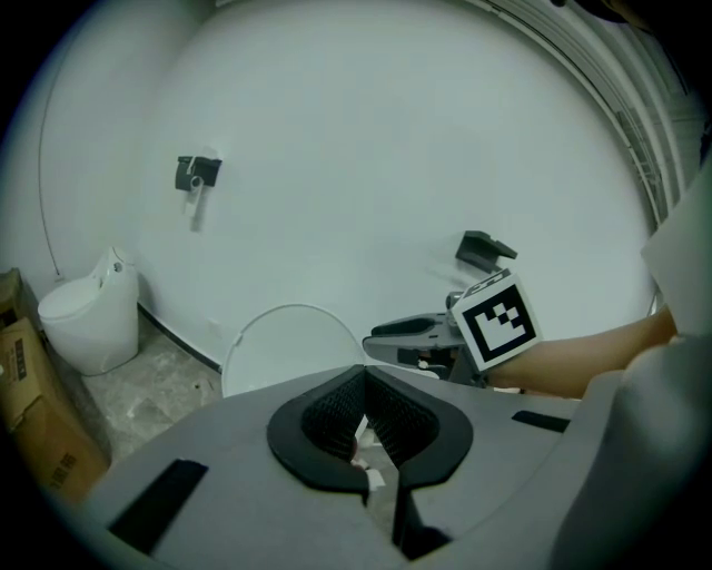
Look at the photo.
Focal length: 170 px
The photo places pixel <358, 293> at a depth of 23 in.
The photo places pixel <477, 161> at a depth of 17 in.
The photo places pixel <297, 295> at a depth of 23 in.
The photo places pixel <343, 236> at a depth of 21 in.
